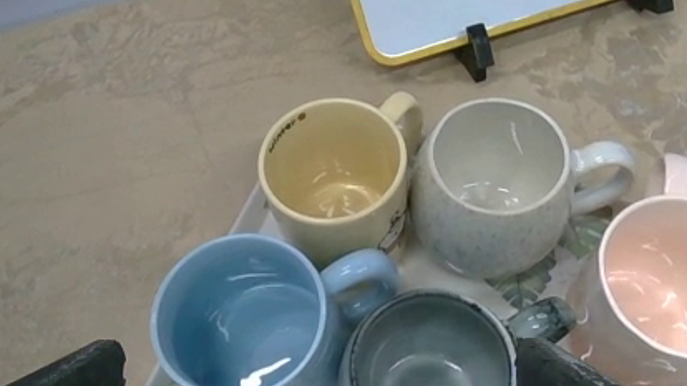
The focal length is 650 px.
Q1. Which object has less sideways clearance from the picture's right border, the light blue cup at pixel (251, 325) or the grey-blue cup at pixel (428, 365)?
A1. the grey-blue cup

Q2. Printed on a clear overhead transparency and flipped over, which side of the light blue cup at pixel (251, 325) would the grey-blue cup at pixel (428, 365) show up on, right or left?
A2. left

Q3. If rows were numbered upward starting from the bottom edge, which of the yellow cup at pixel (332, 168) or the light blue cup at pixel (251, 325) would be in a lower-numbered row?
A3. the light blue cup

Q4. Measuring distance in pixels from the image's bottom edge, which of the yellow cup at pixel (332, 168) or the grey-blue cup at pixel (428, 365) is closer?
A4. the grey-blue cup

